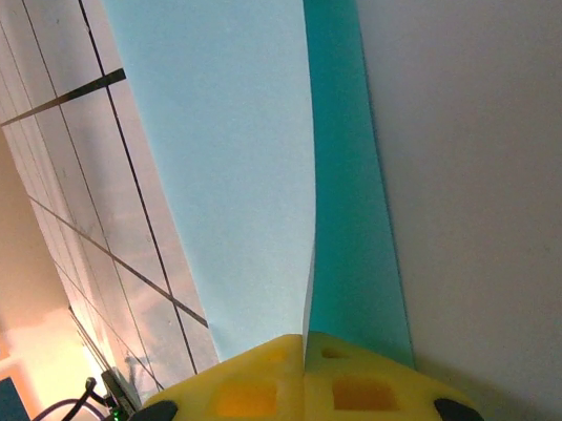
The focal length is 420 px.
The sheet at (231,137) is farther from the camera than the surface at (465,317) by 3.5 cm.
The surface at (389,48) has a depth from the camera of 6.0 cm.
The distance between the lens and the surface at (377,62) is 6.3 cm.
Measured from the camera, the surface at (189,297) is 17.6 cm away.
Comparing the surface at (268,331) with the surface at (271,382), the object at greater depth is the surface at (268,331).
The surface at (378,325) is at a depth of 8.2 cm.
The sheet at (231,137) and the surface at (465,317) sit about 6.5 cm from each other.
